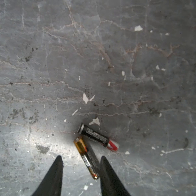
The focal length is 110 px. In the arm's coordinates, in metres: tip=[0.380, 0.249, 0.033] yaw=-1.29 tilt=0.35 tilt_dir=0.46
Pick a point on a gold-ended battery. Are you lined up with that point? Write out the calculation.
Gold-ended battery: at (86, 158)
Going straight down, the gripper lands at: (81, 149)
Error right in the picture: about 0.006 m
Error up in the picture: about -0.009 m
Picture right, in the arm's axes = (cos(yaw), sin(yaw)) = (cos(-1.29), sin(-1.29)) = (0.277, -0.961)
Picture up, in the arm's axes = (-sin(yaw), cos(yaw)) = (0.961, 0.277)
Move = error right * picture right + error up * picture up = 0.006 * (0.277, -0.961) + (-0.009) * (0.961, 0.277) = (-0.007, -0.008) m
Target = tip + move = (0.380, 0.249) + (-0.007, -0.008) = (0.373, 0.241) m
Length of the move = sqrt((-0.007)^2 + (-0.008)^2) = 0.011 m
Lined up (within 0.02 m)? 0.011 < 0.02, so yes
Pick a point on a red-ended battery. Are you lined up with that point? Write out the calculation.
Red-ended battery: at (98, 137)
Going straight down, the gripper lands at: (81, 149)
Error right in the picture: about 0.017 m
Error up in the picture: about 0.013 m
Picture right, in the arm's axes = (cos(yaw), sin(yaw)) = (cos(-1.29), sin(-1.29)) = (0.277, -0.961)
Picture up, in the arm's axes = (-sin(yaw), cos(yaw)) = (0.961, 0.277)
Move = error right * picture right + error up * picture up = 0.017 * (0.277, -0.961) + 0.013 * (0.961, 0.277) = (0.017, -0.013) m
Target = tip + move = (0.380, 0.249) + (0.017, -0.013) = (0.397, 0.236) m
Length of the move = sqrt(0.017^2 + (-0.013)^2) = 0.021 m
Lined up (within 0.02 m)? 0.021 >= 0.02, so no
